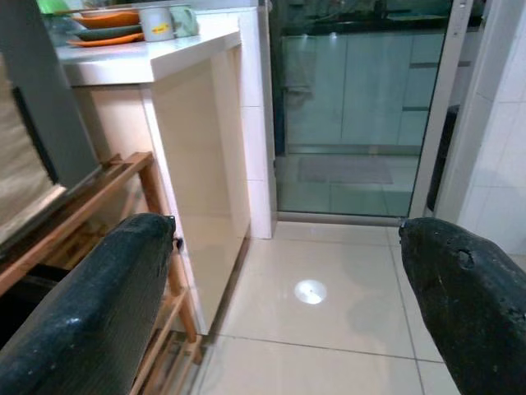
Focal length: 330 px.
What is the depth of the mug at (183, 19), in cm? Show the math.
Physical size: about 6.2 cm
Endpoints: (173, 22), (196, 17)
Size in the image = sqrt((196 - 173)^2 + (22 - 17)^2) = 24 px
Depth = focal length * physical size / size in the image = 330 * 6.2 / 24 = 85.2 cm
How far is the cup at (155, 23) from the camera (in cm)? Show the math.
Physical size: about 7.3 cm
Endpoints: (141, 26), (171, 21)
Size in the image = sqrt((171 - 141)^2 + (26 - 21)^2) = 30 px
Depth = focal length * physical size / size in the image = 330 * 7.3 / 30 = 80.3 cm
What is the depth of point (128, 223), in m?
0.084
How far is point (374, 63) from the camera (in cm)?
106.6
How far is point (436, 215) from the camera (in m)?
1.191
